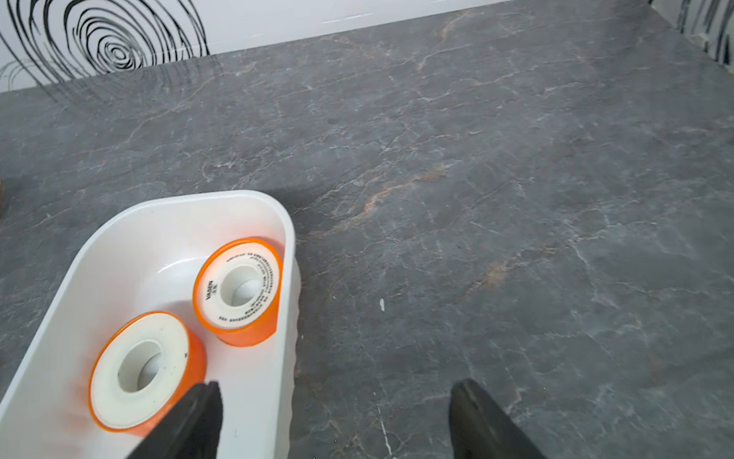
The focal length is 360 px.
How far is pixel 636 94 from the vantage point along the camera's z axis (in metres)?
0.35

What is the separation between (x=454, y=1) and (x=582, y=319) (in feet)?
1.40

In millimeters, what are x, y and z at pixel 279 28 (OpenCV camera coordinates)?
(-132, -281, 498)

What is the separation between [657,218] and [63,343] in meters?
0.43

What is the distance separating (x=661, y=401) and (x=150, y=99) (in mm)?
575

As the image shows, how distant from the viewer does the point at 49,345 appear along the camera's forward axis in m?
0.21

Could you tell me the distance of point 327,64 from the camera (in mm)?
443

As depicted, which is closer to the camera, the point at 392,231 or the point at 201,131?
the point at 392,231

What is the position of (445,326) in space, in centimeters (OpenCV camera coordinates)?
(5.3, 6.1, 25.7)

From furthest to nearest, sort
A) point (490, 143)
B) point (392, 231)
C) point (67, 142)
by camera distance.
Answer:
point (67, 142), point (490, 143), point (392, 231)

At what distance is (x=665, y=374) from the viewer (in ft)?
0.76

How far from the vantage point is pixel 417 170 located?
1.093 ft

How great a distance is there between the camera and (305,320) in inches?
10.56

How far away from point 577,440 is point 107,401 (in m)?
0.28

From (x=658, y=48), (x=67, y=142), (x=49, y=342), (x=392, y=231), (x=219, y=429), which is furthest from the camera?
(x=67, y=142)

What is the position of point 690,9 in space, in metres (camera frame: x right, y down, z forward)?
(0.388, -0.249, 0.446)

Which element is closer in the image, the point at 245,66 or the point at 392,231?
the point at 392,231

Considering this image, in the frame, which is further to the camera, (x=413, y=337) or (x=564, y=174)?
(x=564, y=174)

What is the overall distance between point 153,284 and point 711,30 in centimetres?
64.4

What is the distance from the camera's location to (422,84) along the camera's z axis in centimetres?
39.8

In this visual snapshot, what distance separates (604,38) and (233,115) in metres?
0.43

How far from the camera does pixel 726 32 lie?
412 mm

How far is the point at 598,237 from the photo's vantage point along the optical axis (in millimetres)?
281
